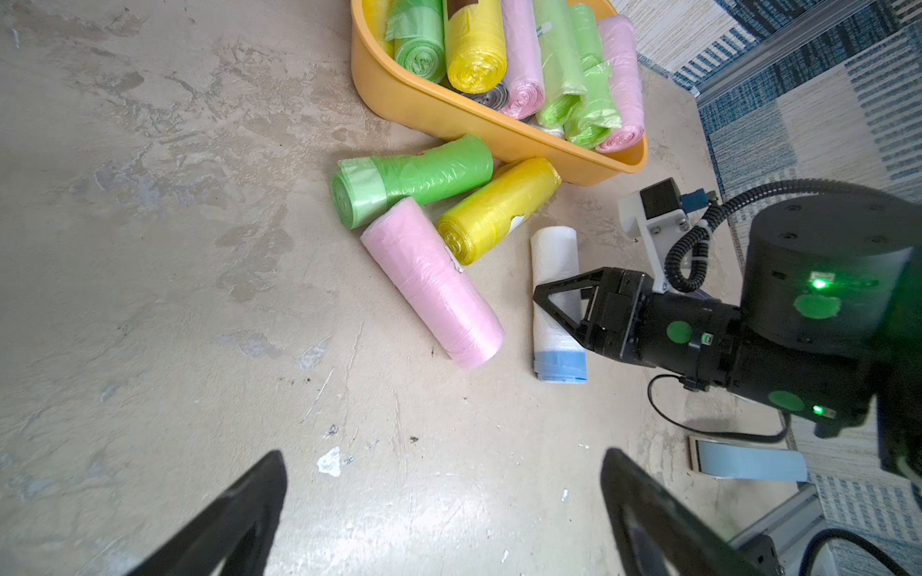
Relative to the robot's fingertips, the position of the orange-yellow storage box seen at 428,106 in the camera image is higher.
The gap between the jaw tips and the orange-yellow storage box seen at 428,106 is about 254 millimetres.
